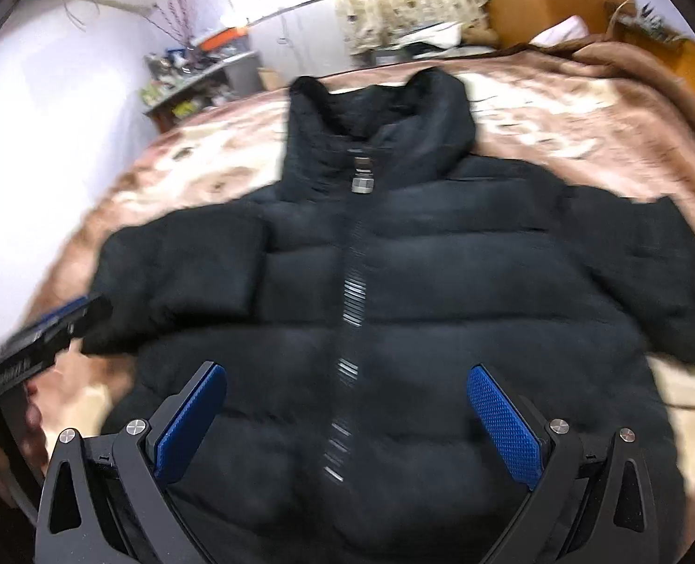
1. Compared with the spot at pixel (291, 416), is the black puffer jacket at (394, 306) closer to the camera?
no
2. What's the distance to the spot at pixel (547, 77) from the camera position? Roughly is fine. Don't use digits.
five hundred twenty-two millimetres
3. What's the camera's distance to the spot at pixel (564, 356)? Roughly is fine. Don't use digits.
one hundred forty-three millimetres
4. Seen from the camera, which is farther off, the spot at pixel (370, 441) or the spot at pixel (532, 124)?
the spot at pixel (532, 124)
5. Could you estimate how far the spot at pixel (132, 354) is from the camera? Roughly is fine. Don't use digits.
two hundred sixty-one millimetres
6. I'm wondering how far the spot at pixel (132, 354) is from the black puffer jacket at (394, 306). Roughly is fine. Don't use digits.
two hundred ninety-nine millimetres
7. i need the depth for the spot at pixel (216, 55)
Roughly is fine. Don't use digits.
one thousand two hundred thirty-nine millimetres
